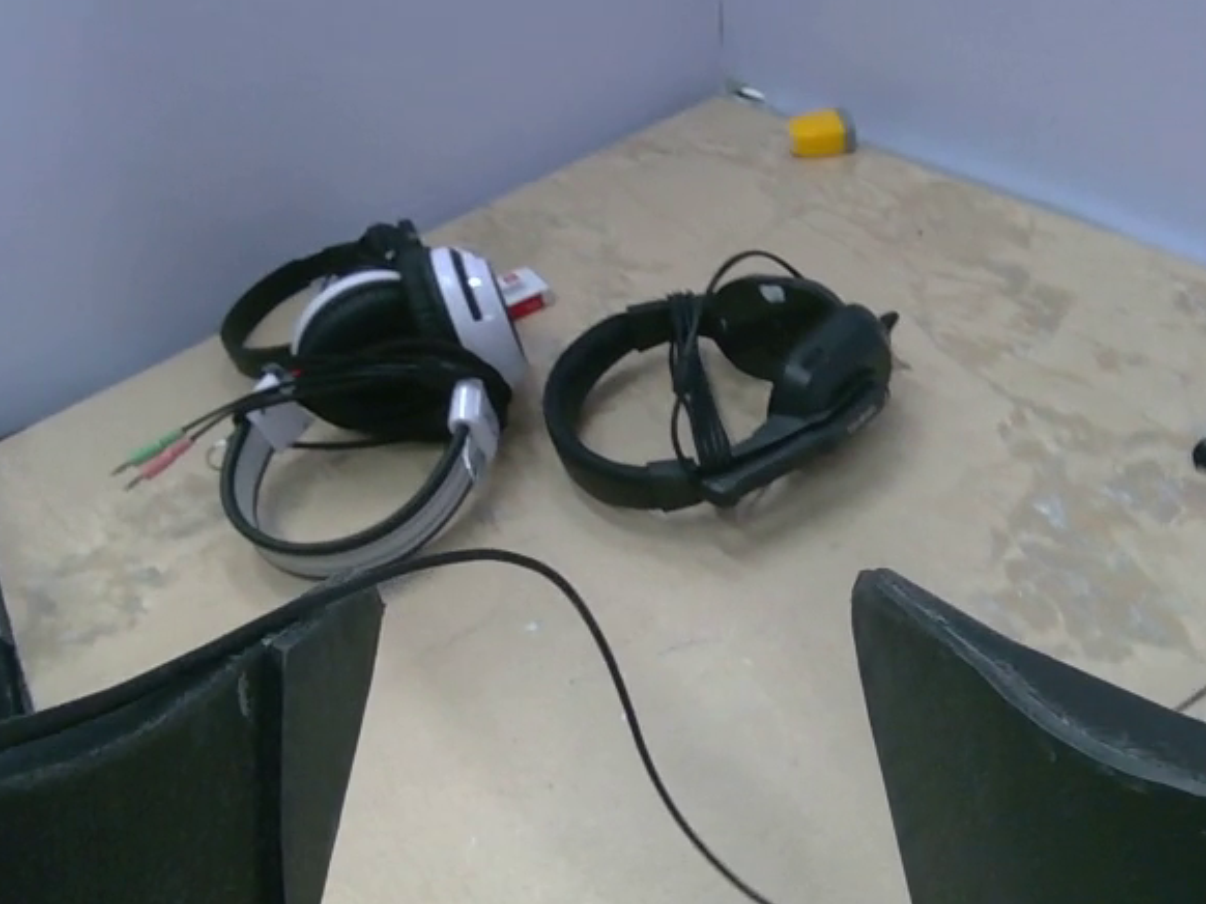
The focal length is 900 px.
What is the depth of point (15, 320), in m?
0.654
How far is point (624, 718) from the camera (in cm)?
40.5
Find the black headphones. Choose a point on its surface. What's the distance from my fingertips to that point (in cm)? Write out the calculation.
Where the fingertips would meet: pixel (614, 588), depth ~ 15.0 cm
Black headphones: pixel (763, 324), depth ~ 52.1 cm
Forward = object depth - fingertip depth = 52.1 - 15.0 = 37.1 cm
Right of the fingertips ~ 8.2 cm
Down from the fingertips ~ -11.4 cm
Straight-line distance = sqrt(forward**2 + right**2 + down**2) = sqrt(37.1**2 + 8.2**2 + (-11.4)**2) = 39.7 cm
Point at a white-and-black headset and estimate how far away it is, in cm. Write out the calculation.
Pixel: (403, 361)
Edge pixels: (225, 456), (518, 340)
Apparent size = sqrt((518 - 225)**2 + (456 - 340)**2) = 315 px
True size ~ 17.9 cm
Distance from the camera = focal length * true size / apparent size = 900 * 17.9 / 315 = 51.1 cm
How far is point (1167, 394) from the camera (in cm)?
49.3
